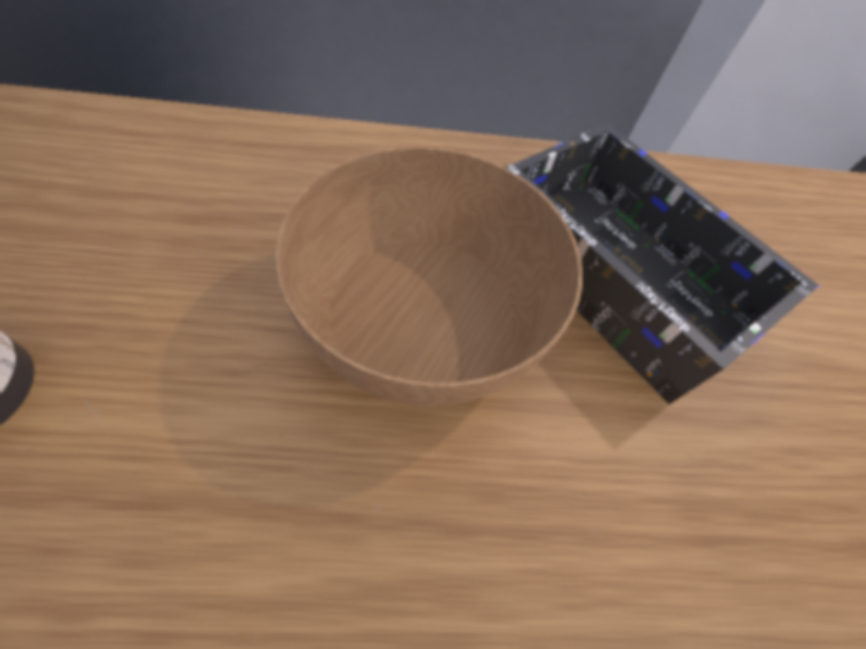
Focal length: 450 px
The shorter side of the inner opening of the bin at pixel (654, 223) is 8.4 centimetres.
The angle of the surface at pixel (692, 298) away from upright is 90 degrees.
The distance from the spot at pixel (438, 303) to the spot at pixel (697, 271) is 18.2 centimetres.
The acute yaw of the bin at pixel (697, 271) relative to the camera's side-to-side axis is 54 degrees.
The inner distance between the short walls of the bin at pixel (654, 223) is 15.4 centimetres.
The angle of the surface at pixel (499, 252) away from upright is 29 degrees.
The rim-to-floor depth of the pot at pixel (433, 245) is 6.0 centimetres.
